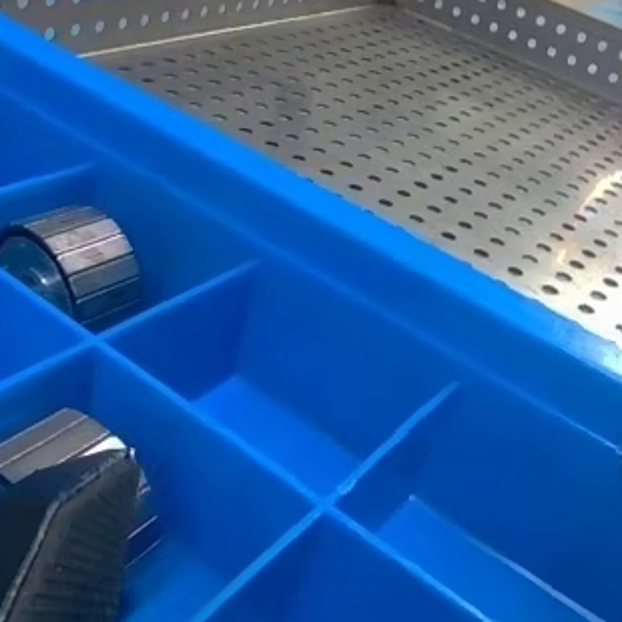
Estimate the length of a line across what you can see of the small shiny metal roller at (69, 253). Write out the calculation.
Actual size ≈ 3.2 cm
Edges: (25, 221), (137, 302)
Size in pixels = √((137 - 25)² + (302 - 221)²) = 138 px
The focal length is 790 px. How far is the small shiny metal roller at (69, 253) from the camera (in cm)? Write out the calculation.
Depth = focal length × actual size / size in pixels = 790 × 3.2 / 138 = 18.3 cm
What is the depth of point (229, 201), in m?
0.189
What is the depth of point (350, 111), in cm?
38.8
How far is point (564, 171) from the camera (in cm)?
39.0
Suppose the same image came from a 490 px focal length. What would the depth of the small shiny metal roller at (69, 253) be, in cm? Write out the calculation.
Depth = focal length × actual size / size in pixels = 490 × 3.2 / 138 = 11.4 cm
